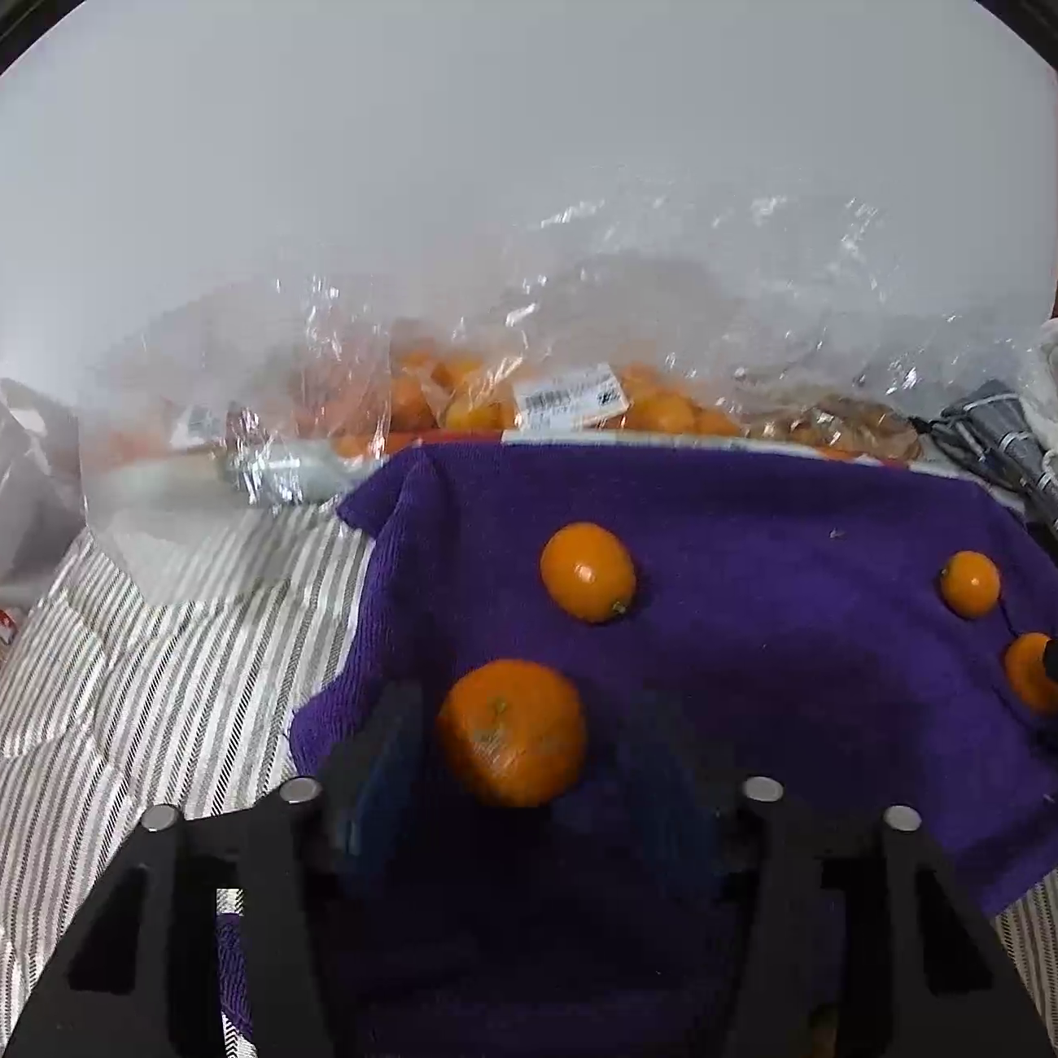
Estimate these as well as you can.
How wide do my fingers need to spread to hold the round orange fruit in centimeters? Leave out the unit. 3.7
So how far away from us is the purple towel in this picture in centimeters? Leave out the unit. 20.0
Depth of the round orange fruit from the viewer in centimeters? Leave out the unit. 11.8
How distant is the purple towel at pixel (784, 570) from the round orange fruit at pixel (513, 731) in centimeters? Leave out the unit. 14.7
